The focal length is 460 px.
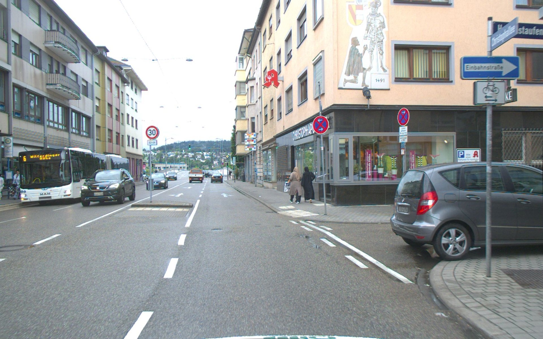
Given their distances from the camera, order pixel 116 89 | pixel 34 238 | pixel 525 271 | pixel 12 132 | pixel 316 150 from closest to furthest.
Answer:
pixel 525 271, pixel 34 238, pixel 316 150, pixel 12 132, pixel 116 89

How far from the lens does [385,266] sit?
23.5 ft

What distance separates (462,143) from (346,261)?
1324cm

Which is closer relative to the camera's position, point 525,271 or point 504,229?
point 525,271

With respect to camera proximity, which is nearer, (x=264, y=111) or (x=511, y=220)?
(x=511, y=220)

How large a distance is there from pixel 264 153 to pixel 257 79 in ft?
28.8

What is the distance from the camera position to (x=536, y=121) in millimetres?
19333

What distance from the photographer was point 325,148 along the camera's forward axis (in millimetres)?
20668

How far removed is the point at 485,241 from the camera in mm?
7710

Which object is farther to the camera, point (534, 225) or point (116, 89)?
point (116, 89)

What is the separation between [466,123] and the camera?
18.8 metres

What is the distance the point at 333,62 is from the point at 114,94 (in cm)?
4496

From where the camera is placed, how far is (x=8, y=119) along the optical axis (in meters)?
24.8

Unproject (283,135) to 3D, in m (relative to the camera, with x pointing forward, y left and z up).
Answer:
(30.77, -0.53, 2.00)

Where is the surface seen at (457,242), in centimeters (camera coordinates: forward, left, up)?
(759, -302, -120)

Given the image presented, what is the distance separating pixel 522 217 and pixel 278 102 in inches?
1026

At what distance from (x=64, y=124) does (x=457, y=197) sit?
123 ft

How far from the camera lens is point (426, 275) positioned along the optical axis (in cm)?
670

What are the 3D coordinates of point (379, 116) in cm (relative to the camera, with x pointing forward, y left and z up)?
(1828, -414, 192)

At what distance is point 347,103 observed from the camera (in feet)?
59.2

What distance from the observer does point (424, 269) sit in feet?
22.7

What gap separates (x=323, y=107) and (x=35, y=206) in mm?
15415

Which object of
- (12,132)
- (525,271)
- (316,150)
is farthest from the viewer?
(12,132)
